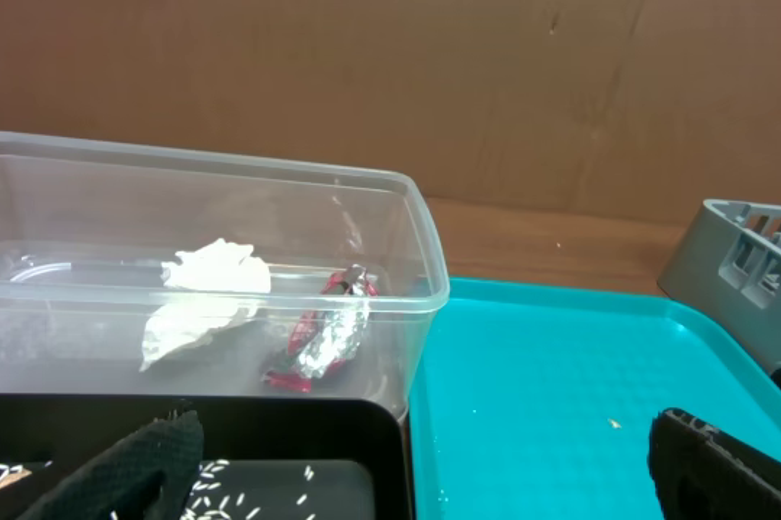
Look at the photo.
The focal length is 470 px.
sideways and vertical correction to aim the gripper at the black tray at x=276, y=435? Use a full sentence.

You point straight at the black tray after moving 3.2 inches left and 4.9 inches down.

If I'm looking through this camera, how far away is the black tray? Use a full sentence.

The z-distance from the camera to the black tray is 10.0 inches.

